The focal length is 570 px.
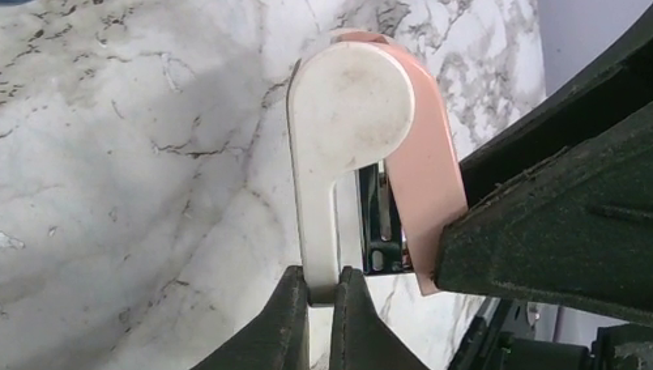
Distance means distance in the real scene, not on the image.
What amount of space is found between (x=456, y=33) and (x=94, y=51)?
262mm

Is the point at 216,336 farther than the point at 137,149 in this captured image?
Yes

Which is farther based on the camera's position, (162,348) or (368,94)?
(162,348)

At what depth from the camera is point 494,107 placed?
42.0 cm

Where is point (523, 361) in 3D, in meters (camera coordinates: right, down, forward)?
(0.136, 0.122, 0.380)

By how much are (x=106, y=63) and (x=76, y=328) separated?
0.220 feet

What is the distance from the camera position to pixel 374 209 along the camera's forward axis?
0.136 metres

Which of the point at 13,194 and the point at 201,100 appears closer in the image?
the point at 13,194

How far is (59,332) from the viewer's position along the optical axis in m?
0.136

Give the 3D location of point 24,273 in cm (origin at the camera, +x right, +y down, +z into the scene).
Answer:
(-6.8, 2.0, 13.0)

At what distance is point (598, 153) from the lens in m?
0.111

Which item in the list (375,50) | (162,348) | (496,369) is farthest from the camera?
(496,369)

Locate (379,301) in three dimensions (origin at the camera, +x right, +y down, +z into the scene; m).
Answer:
(0.026, 0.056, 0.270)

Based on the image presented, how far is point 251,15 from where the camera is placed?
19.6 cm

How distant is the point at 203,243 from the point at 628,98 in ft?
0.411

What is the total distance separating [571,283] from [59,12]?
0.441 ft

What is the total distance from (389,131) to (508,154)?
1.69 inches

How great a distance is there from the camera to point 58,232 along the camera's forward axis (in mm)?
137

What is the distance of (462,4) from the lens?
1.207ft

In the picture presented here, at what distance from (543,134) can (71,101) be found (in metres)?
0.117

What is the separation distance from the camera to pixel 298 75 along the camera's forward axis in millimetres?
115

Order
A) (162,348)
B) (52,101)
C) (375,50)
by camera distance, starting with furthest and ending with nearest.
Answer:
(162,348) > (52,101) > (375,50)

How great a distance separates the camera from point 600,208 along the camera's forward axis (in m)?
0.115
